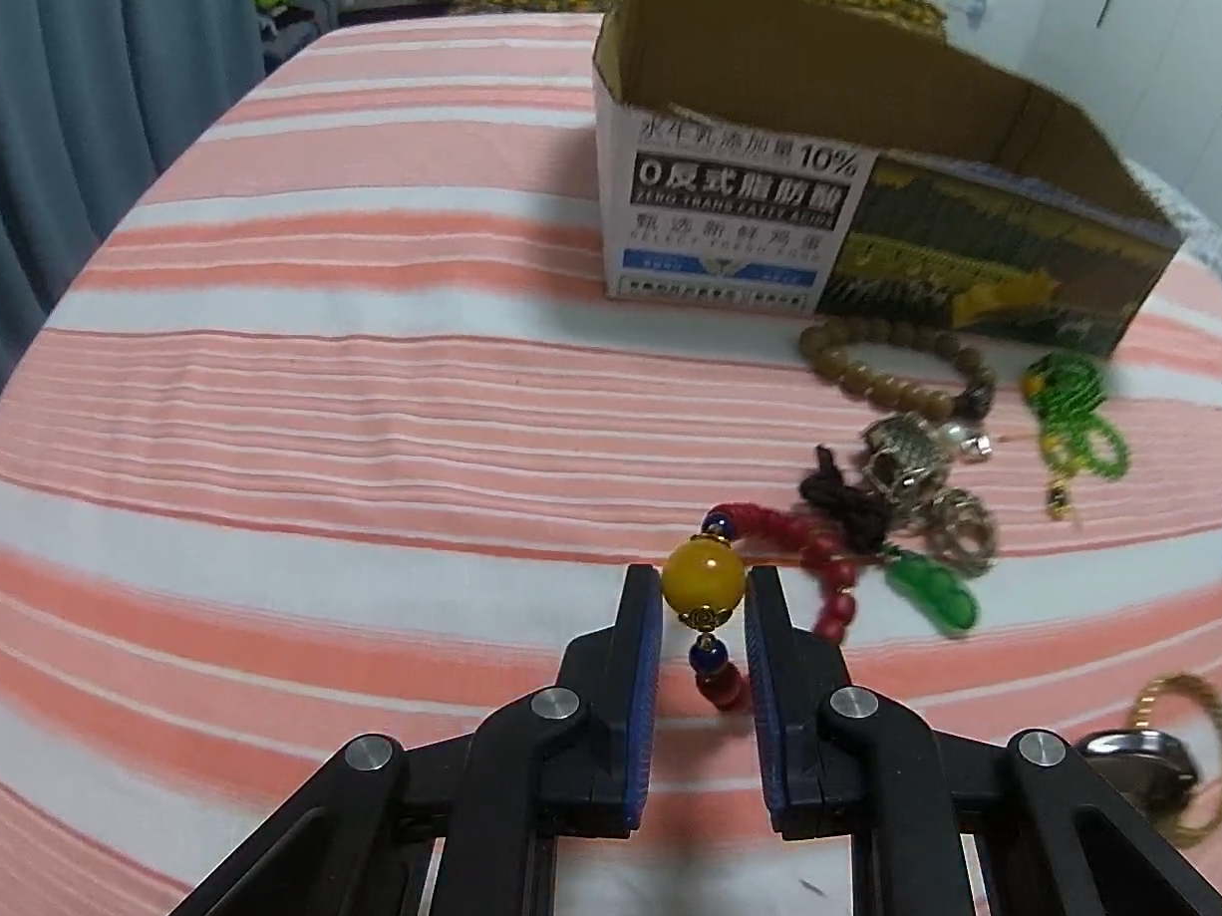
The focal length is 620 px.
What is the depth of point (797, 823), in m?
0.065
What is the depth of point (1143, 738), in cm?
12.1
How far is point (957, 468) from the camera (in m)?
0.214
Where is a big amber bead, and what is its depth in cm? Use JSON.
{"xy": [705, 576], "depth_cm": 11.6}
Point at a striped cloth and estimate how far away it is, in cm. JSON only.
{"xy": [340, 441], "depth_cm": 17.3}
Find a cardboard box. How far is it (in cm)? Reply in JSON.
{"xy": [788, 152], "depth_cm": 19.3}
